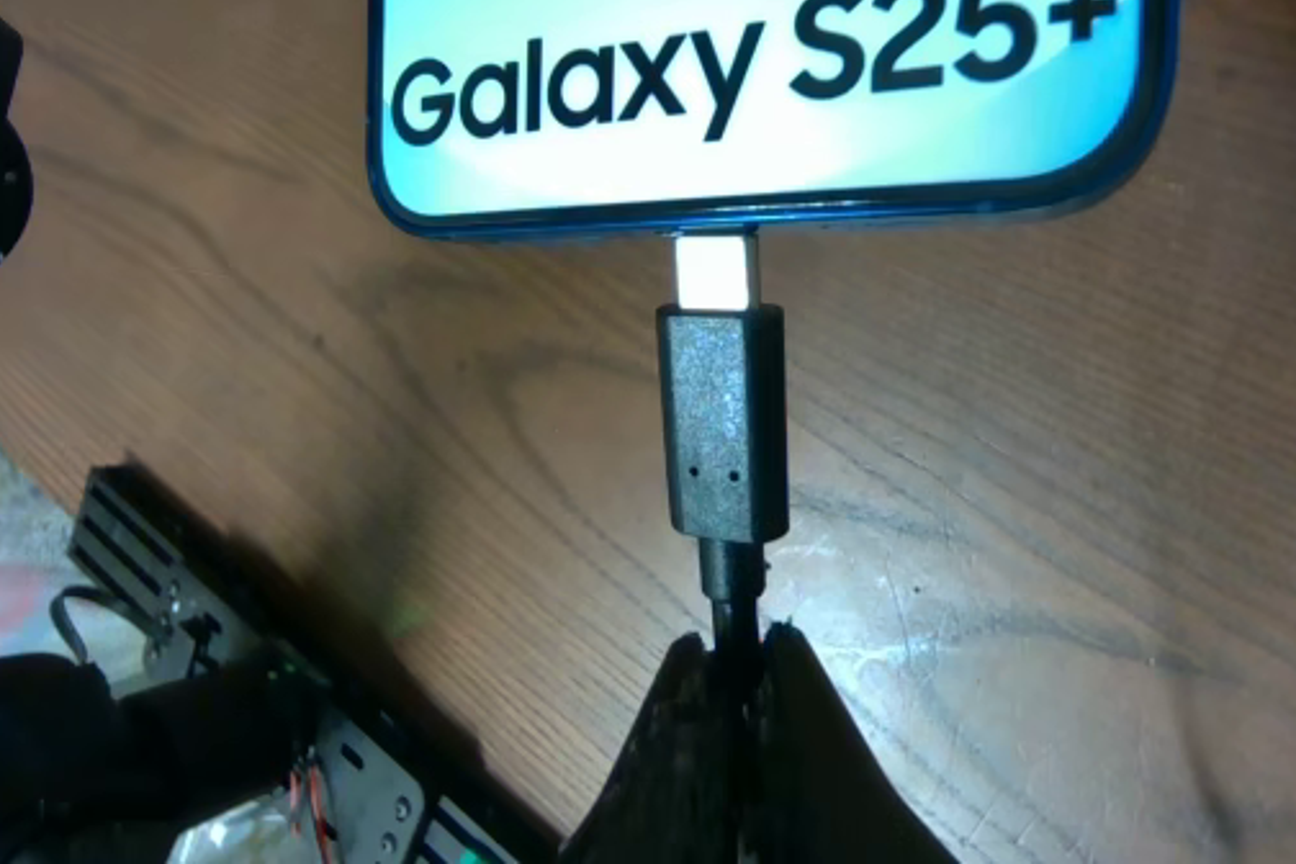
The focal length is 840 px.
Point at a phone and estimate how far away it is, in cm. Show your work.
Location: (667, 83)
Edges: (371, 87), (1168, 87)
Apparent size = 1168 − 371 = 797 px
True size ≈ 7.5 cm
Depth = focal length × true size / apparent size = 840 × 7.5 / 797 = 7.9 cm
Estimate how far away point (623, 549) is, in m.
0.340
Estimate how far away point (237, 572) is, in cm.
44.4
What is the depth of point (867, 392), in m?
0.295
